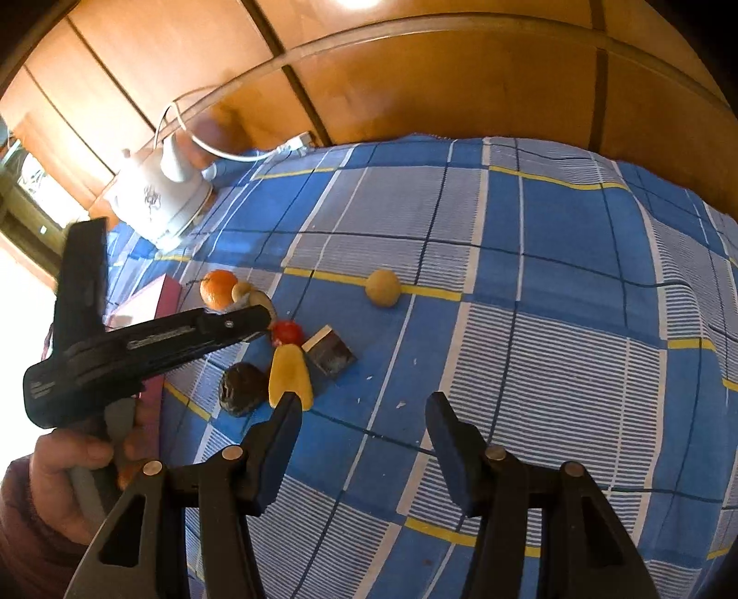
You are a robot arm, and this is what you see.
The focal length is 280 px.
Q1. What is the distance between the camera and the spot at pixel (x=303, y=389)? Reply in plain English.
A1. The estimated depth of the spot at pixel (x=303, y=389) from the camera is 183 millimetres.

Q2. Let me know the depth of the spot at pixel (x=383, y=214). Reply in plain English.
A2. Looking through the camera, the spot at pixel (x=383, y=214) is about 257 millimetres away.

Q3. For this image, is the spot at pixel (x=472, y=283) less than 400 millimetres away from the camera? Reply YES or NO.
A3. YES

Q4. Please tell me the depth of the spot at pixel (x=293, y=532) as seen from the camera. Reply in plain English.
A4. Seen from the camera, the spot at pixel (x=293, y=532) lies at a depth of 155 millimetres.

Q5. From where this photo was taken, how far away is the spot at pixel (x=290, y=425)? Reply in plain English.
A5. Along the camera's viewing axis, the spot at pixel (x=290, y=425) is 100 millimetres out.

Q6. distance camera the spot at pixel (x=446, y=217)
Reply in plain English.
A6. From where the picture was taken, the spot at pixel (x=446, y=217) is about 232 millimetres away.

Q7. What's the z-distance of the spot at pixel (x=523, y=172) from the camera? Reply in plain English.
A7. The spot at pixel (x=523, y=172) has a depth from the camera of 226 millimetres.

